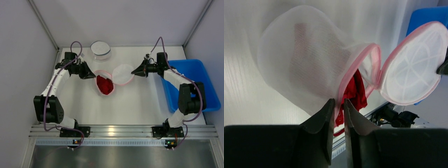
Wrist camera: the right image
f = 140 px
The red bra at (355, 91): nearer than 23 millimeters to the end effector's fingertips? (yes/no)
no
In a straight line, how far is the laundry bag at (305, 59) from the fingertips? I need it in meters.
About 0.067 meters.
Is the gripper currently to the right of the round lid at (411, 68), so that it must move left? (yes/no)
no
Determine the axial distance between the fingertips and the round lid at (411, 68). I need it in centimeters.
10.7 centimeters more.
